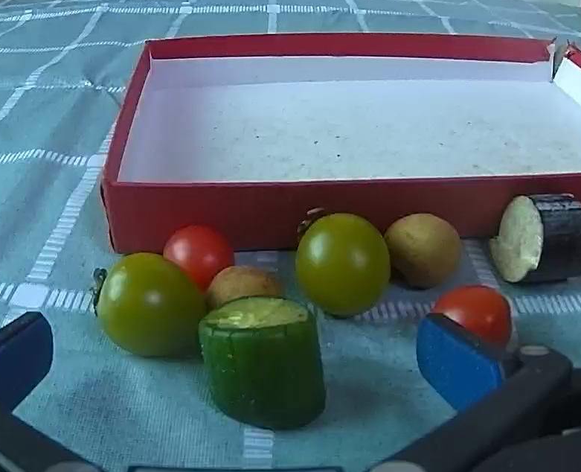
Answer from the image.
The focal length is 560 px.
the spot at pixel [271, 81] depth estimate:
37 cm
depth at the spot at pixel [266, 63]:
37 cm
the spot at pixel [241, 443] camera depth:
15 cm
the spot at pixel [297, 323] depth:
14 cm
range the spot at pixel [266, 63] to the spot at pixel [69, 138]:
15 cm
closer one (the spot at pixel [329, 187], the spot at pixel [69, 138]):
the spot at pixel [329, 187]
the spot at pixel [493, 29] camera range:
53 cm
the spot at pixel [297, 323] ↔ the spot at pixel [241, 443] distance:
4 cm
